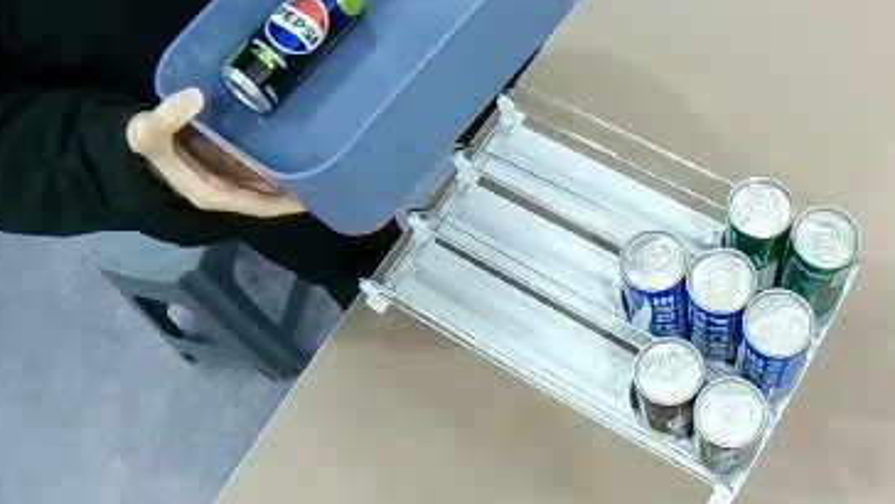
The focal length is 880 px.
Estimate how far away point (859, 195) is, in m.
0.801
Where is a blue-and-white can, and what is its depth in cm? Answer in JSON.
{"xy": [778, 325], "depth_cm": 61.5}
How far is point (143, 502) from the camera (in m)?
1.686
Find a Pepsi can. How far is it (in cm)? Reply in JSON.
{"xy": [724, 281], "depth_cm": 63.3}
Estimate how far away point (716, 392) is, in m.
0.620
